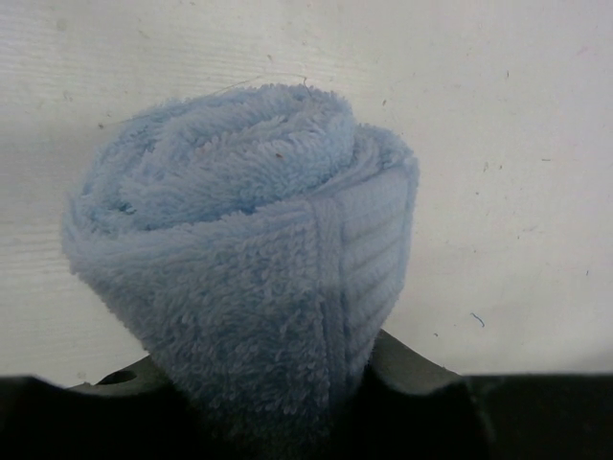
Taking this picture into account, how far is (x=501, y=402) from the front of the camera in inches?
1.27

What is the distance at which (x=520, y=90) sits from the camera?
0.892 ft

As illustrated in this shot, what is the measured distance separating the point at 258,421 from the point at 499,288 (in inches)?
12.00

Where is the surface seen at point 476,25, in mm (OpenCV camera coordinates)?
(108, -137, 244)

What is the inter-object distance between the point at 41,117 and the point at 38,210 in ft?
0.15

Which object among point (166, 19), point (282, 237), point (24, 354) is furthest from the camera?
point (24, 354)

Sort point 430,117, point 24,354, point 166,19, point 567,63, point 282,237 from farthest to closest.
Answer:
1. point 567,63
2. point 430,117
3. point 24,354
4. point 166,19
5. point 282,237

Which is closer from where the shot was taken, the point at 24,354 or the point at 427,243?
the point at 24,354

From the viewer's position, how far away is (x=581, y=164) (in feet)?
1.04

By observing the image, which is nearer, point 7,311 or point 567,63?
point 7,311

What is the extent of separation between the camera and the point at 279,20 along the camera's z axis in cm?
20.1

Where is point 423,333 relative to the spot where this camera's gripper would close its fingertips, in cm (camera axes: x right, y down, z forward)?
(10.0, 5.8, 15.9)

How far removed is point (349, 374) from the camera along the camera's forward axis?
0.07 metres

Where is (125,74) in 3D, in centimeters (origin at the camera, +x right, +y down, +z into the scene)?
(-9.3, -7.9, 18.4)

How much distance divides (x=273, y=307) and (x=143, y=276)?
0.98 inches

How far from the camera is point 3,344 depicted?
0.652 ft

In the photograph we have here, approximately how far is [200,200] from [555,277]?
0.37 m

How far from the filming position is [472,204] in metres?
0.29

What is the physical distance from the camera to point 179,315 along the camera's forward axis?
70mm

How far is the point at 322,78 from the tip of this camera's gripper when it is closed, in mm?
136

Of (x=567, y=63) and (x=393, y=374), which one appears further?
(x=567, y=63)

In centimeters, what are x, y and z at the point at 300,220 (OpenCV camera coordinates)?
(-0.2, -0.2, 6.9)

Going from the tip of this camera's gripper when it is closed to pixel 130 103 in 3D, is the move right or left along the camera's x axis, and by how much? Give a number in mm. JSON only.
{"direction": "left", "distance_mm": 84}

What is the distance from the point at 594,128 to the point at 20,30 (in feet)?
1.29

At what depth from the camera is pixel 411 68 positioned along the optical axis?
0.24 metres

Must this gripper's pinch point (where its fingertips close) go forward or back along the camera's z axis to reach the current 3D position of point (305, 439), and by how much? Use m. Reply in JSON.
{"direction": "back", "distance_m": 0.070}

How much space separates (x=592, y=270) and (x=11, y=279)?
1.534 ft
